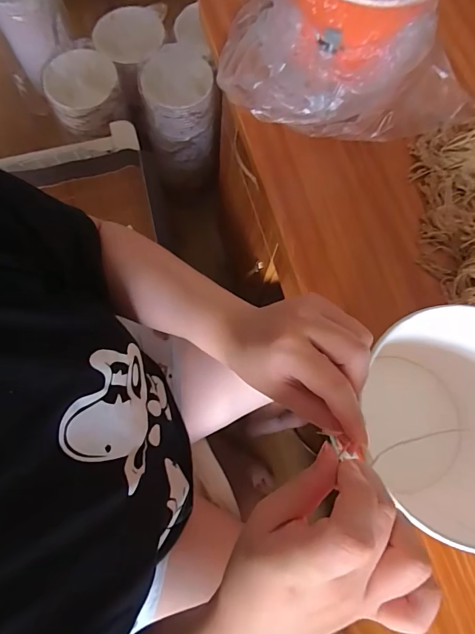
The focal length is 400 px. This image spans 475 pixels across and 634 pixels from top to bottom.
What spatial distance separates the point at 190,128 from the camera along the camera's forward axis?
35.78 inches

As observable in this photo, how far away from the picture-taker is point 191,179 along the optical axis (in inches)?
42.51

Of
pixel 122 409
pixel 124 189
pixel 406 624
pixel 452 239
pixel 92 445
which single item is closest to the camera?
pixel 406 624

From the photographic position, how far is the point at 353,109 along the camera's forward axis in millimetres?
463

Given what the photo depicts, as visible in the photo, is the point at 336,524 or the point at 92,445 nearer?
the point at 336,524

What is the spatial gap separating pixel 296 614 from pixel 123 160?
0.812m

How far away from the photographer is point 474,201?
475mm

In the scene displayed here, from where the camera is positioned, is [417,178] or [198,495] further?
[198,495]

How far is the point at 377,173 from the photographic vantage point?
1.589 feet

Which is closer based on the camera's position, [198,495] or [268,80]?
[268,80]

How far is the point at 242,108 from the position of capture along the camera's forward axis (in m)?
0.476

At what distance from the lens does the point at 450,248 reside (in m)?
0.460

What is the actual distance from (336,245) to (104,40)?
0.760 m

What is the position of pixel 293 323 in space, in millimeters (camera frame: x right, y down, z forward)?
(37, 4, 267)

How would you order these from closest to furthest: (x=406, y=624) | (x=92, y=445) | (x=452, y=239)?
1. (x=406, y=624)
2. (x=92, y=445)
3. (x=452, y=239)

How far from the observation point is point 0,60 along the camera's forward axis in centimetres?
133.3

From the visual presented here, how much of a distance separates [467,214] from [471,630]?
0.407 meters

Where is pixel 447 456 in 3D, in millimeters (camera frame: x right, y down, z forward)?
(208, 139, 406)

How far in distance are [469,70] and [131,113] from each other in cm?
72.2

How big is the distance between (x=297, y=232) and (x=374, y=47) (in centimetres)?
20.0

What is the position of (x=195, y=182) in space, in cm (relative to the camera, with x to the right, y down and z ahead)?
(-11.7, -36.8, 108.9)

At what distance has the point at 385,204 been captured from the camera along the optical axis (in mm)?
478

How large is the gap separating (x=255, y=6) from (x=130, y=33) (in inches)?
19.26
